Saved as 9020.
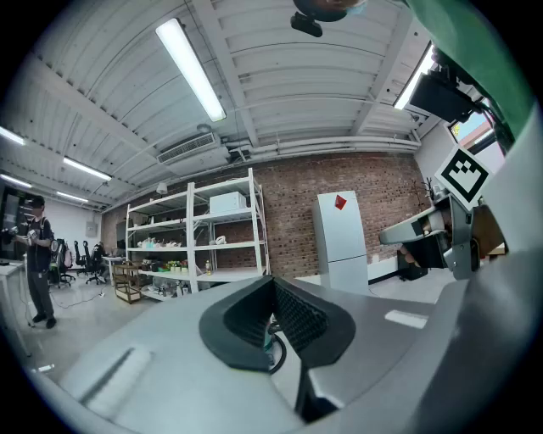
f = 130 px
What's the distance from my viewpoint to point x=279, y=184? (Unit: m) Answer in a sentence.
Relative to the camera, point x=279, y=184 sits at a depth of 2.26 meters.
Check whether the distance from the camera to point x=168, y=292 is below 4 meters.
Yes
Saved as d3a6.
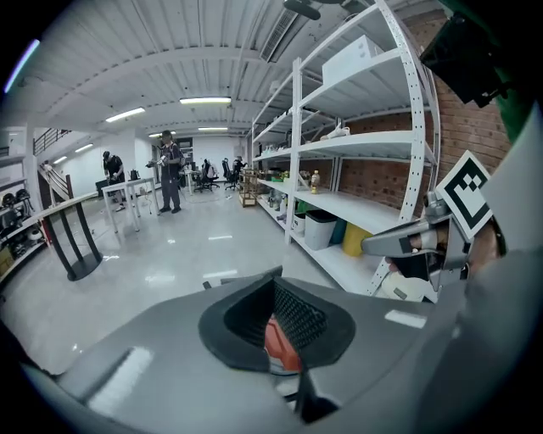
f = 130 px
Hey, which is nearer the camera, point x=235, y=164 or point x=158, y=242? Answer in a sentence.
Looking at point x=235, y=164 and point x=158, y=242, the camera sits closer to point x=158, y=242.
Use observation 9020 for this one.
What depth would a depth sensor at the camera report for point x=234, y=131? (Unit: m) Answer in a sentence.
From where the picture was taken, point x=234, y=131 is about 1.95 meters away.
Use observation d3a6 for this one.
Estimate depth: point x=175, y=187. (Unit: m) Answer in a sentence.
From where the picture was taken, point x=175, y=187 is about 2.26 meters away.
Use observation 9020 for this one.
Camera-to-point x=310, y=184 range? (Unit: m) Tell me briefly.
The distance from the camera to point x=310, y=184 is 2.18 meters.
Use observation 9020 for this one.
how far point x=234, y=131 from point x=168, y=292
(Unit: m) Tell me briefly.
distance from point x=234, y=131 to point x=168, y=292 is roughly 3.03 meters
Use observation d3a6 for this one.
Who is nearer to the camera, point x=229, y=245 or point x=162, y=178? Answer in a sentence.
When point x=229, y=245 and point x=162, y=178 are compared by distance to the camera, the closer is point x=229, y=245.
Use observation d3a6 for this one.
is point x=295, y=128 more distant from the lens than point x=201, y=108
No
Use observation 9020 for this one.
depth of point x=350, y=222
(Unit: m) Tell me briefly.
Looking through the camera, point x=350, y=222 is about 1.41 meters away.
